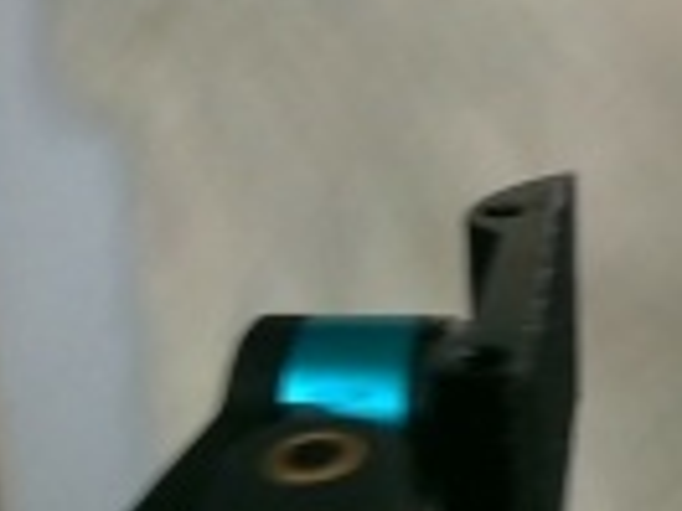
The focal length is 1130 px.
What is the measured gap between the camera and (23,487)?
209 millimetres

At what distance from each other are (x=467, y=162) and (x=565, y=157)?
0.74 inches

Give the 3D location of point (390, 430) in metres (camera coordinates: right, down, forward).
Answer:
(0.003, 0.011, 0.073)

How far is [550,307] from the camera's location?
0.281ft

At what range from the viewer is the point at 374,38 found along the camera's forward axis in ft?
0.776

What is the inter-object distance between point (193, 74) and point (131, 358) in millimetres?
64

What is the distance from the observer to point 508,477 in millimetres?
75

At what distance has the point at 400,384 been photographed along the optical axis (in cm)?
8.0

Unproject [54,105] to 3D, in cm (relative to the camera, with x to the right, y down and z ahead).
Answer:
(-5.7, -3.1, 25.2)

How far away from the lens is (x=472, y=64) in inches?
8.89

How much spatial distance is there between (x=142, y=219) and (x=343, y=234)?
41 mm

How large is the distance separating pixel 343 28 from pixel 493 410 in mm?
177

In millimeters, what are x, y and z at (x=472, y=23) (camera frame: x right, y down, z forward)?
(27, -48, 231)

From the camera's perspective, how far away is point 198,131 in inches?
9.33

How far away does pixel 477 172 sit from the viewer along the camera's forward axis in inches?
8.38

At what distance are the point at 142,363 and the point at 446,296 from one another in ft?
0.181

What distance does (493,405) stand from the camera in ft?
0.242

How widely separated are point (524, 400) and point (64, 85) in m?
0.197
